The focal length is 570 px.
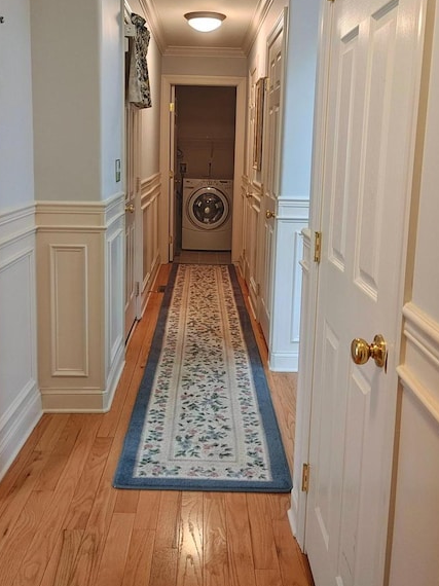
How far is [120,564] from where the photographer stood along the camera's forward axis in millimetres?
1863

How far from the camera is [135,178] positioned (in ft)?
13.3

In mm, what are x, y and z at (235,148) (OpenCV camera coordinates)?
(185, -1632, 6322)

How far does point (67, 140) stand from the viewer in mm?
2599

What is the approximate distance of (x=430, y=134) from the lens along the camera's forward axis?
3.01 ft

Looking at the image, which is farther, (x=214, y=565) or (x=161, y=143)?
(x=161, y=143)

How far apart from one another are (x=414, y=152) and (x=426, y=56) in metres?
0.16

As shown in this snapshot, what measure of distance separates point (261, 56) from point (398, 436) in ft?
13.5

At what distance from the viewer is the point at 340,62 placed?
1.50 m

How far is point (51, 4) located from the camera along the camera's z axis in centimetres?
245

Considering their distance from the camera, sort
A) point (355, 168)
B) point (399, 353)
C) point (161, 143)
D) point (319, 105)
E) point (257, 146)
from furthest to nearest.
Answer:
1. point (161, 143)
2. point (257, 146)
3. point (319, 105)
4. point (355, 168)
5. point (399, 353)

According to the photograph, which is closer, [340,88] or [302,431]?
[340,88]

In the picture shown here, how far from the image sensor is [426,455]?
3.09ft

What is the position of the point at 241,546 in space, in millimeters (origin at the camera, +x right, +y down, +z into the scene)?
(70, 830, 1970)

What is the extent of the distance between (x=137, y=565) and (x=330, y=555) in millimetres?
638

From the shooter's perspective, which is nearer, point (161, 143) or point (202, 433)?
point (202, 433)

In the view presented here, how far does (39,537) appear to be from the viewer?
77.4 inches

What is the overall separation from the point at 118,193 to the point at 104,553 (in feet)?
6.20

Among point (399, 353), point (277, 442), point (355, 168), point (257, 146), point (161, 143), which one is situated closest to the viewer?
point (399, 353)

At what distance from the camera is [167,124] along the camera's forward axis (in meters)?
6.14

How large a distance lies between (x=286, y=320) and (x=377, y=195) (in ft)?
7.79

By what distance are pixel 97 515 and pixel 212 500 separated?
1.39 feet

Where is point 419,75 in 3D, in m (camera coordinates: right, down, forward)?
(0.34, -0.36, 0.93)
